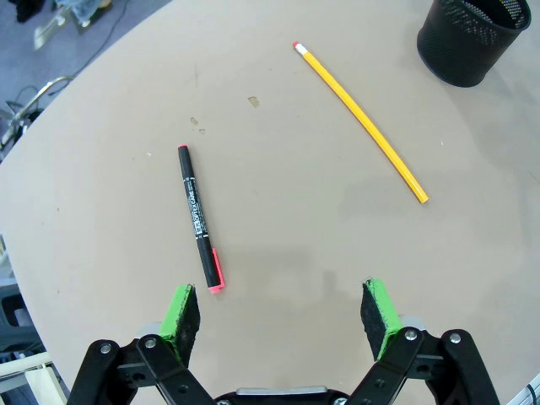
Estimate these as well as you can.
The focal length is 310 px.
### What depth does the camera see the yellow pencil located at x=362, y=119 at?
About 9.7 inches.

### What's the z-distance of the surface at x=105, y=193 from the camera?
About 11.1 inches.

### What's the distance from my viewpoint to the surface at x=337, y=83?
About 9.9 inches.

### Compute the depth of the surface at x=278, y=116 in camera coordinates.
About 10.3 inches.

### What's the z-distance of the surface at x=364, y=389 from the camera?
About 2.8 inches.

